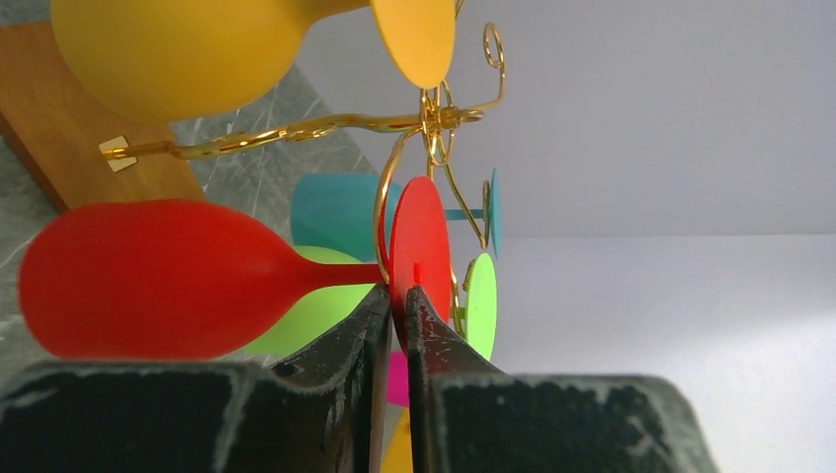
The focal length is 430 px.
Measured along the approach axis, the fingertips are short of the red disc at <419, 256> by 0.015 meters.
Centering the tool tip on the red disc at <419, 256> calls for a sideways translation of 0.007 meters to the right.
